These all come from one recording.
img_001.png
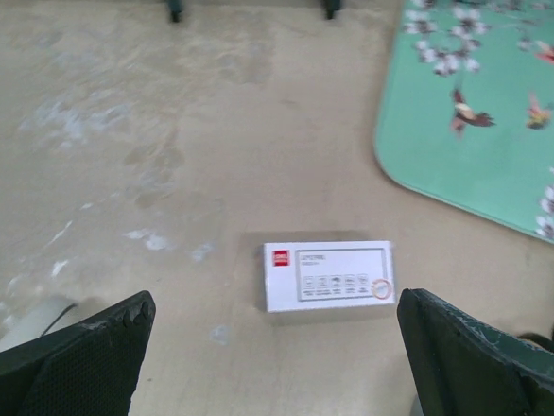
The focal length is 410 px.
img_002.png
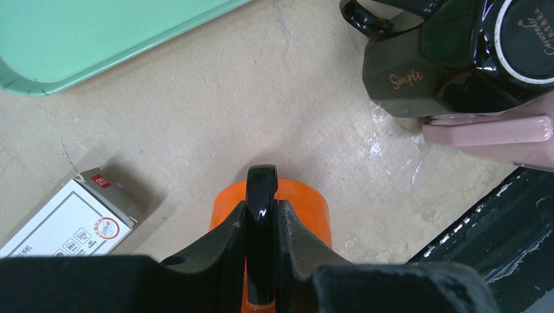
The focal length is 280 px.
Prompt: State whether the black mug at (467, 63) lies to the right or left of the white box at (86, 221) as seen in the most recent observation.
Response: Right

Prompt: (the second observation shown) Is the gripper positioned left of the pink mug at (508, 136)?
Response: Yes

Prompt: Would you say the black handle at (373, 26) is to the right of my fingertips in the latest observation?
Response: Yes

